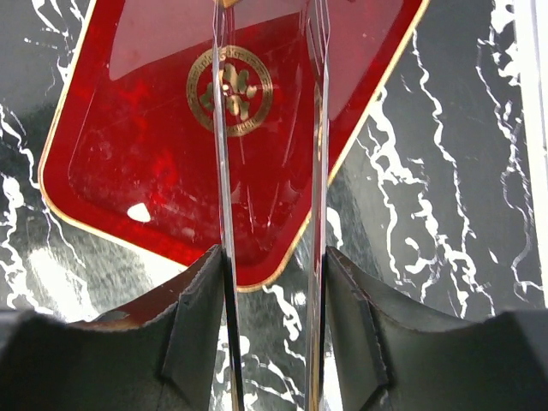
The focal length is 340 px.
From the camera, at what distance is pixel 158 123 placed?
0.219 m

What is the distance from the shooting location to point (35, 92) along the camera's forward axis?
211mm

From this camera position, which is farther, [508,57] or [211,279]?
[508,57]

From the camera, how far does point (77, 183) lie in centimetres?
22.8

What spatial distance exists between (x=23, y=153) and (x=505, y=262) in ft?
1.191

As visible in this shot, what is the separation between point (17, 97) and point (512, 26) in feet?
1.052

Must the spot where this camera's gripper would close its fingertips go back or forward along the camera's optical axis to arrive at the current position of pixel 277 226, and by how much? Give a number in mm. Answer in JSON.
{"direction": "forward", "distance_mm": 94}

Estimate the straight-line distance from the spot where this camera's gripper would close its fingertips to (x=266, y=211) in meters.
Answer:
0.092

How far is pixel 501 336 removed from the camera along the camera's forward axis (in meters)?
0.036

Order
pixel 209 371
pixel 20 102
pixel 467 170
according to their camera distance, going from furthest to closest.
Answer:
pixel 467 170
pixel 20 102
pixel 209 371

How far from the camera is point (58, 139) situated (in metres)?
0.212

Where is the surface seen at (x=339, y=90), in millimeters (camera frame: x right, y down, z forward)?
(41, -78, 218)

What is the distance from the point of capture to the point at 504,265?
0.871 ft

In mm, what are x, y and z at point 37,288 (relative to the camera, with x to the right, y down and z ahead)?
(-182, 60, 251)

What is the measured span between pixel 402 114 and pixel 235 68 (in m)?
0.115

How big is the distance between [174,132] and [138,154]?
0.095ft

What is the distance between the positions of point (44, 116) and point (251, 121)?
5.27 inches

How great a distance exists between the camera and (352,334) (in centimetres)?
9.1

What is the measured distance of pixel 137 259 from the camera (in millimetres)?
248

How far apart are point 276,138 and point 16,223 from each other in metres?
0.194

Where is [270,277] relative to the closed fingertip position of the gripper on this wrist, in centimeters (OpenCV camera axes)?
(-0.4, 3.1, 9.5)

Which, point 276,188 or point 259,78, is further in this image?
point 276,188

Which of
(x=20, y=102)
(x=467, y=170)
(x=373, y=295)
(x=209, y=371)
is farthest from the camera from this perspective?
(x=467, y=170)

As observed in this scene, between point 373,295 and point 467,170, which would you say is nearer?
point 373,295

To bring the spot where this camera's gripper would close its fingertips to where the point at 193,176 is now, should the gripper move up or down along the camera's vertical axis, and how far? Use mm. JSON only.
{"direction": "up", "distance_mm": 42}

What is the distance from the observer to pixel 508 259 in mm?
264

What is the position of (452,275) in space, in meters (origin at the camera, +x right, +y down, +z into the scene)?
(0.140, 0.053, 0.266)
